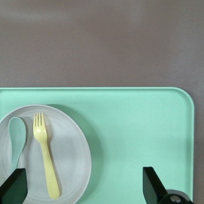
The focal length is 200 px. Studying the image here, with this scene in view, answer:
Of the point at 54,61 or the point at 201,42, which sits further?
the point at 54,61

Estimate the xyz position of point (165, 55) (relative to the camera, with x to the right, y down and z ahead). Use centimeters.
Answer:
(10.4, -7.7, 32.7)

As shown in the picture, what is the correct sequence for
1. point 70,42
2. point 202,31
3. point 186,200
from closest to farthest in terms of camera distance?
point 186,200, point 202,31, point 70,42

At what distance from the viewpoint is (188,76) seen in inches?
12.63

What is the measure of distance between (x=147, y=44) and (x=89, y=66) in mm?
105

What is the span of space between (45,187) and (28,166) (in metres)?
0.050

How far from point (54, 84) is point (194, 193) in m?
0.302

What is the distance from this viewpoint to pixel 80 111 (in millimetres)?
353

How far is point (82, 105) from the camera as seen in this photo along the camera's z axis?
35.2 centimetres

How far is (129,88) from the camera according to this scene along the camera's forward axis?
33.3 centimetres

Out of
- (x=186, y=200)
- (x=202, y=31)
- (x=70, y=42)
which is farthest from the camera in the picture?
(x=70, y=42)

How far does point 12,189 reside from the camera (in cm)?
12.4

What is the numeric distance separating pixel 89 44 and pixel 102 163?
21.2 cm

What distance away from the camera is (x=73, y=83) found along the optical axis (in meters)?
0.356

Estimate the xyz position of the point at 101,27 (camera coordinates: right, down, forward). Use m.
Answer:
(-0.001, -0.131, 0.345)

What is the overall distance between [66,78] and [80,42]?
0.231 feet

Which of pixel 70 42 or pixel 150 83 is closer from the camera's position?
pixel 150 83

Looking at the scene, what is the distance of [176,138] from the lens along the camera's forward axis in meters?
0.323

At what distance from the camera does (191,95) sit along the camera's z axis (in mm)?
320

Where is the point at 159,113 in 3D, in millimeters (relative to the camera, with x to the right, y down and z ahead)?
(95, 19, 327)

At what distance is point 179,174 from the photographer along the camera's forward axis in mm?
324

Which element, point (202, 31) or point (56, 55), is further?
point (56, 55)

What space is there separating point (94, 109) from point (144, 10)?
0.189 meters
